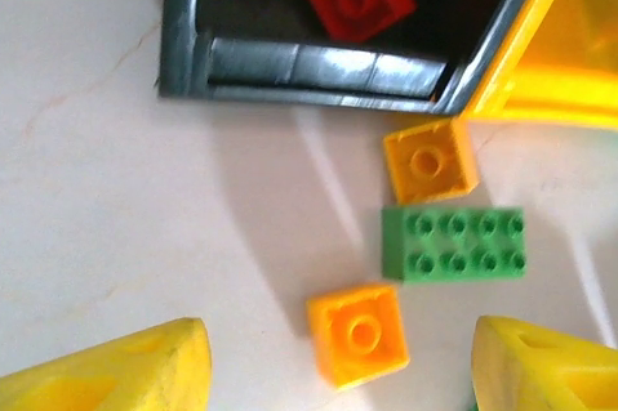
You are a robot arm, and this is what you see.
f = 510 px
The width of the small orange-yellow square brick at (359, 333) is 0.04 m.
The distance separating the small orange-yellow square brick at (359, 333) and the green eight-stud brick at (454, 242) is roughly 0.06 m.
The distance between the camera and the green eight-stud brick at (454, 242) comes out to 0.22 m.
